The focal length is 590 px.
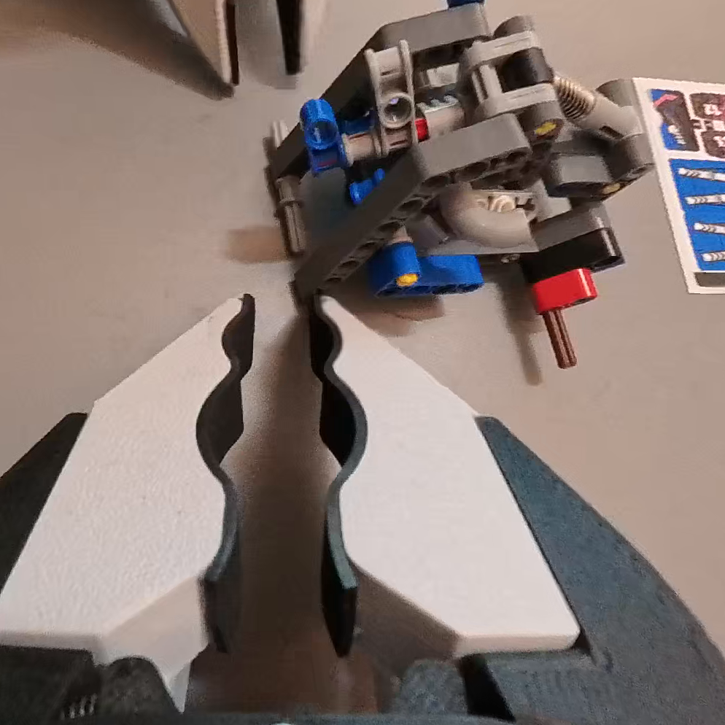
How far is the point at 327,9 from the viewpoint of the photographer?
7.36 inches

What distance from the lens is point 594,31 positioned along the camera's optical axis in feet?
0.713

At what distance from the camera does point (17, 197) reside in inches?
5.58

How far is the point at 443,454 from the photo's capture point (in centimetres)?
8.9

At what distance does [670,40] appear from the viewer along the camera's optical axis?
0.227m

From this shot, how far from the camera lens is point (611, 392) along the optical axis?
7.06 inches

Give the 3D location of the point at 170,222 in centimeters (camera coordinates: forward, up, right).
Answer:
(15.3, 3.8, -5.3)

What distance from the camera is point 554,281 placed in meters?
0.162

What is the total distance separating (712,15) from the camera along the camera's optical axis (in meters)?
0.236

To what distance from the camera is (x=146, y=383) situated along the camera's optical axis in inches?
3.81
